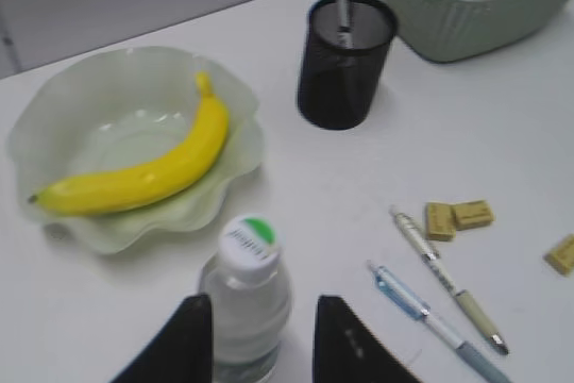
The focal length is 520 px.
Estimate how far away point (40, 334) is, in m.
0.395
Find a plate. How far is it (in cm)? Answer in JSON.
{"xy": [118, 109], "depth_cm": 51.2}
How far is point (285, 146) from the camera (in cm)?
50.7
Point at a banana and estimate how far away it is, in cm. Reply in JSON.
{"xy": [147, 183], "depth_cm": 43.5}
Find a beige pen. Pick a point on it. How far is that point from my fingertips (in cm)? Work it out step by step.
Where the fingertips would meet: at (263, 348), depth ≈ 12.0 cm
Beige pen: at (406, 223), depth ≈ 45.0 cm
Ahead = object depth - fingertip depth = 45.0 - 12.0 = 33.0 cm
Right of the fingertips ≈ 13.0 cm
Down from the fingertips ≈ -0.9 cm
Distance = √(ahead² + right² + down²) = √(33.0² + 13.0² + (-0.9)²) = 35.5 cm
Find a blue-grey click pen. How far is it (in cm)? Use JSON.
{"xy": [387, 282], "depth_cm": 41.9}
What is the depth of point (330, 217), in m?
0.461
